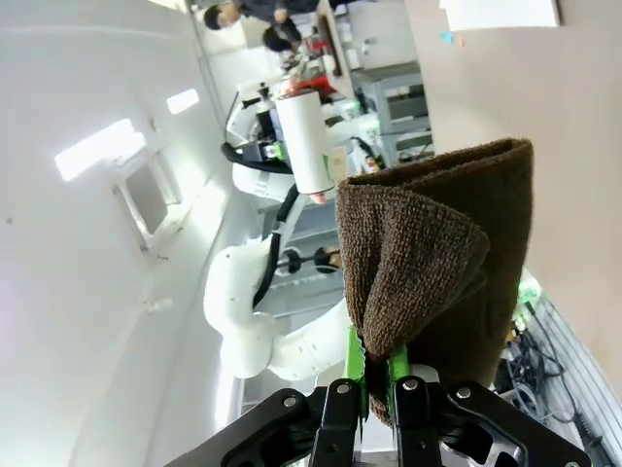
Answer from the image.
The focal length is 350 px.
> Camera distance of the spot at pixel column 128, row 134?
Roughly 8.4 feet
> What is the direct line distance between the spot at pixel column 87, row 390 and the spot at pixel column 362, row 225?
Roughly 6.6 feet
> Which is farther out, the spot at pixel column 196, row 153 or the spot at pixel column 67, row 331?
The spot at pixel column 196, row 153
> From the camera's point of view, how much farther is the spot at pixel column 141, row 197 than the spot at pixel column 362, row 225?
Roughly 8.2 feet
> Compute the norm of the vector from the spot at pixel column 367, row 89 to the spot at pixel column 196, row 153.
Roughly 8.6 feet
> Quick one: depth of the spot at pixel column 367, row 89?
Roughly 6.5 feet
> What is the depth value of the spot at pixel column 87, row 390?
Roughly 5.0 feet
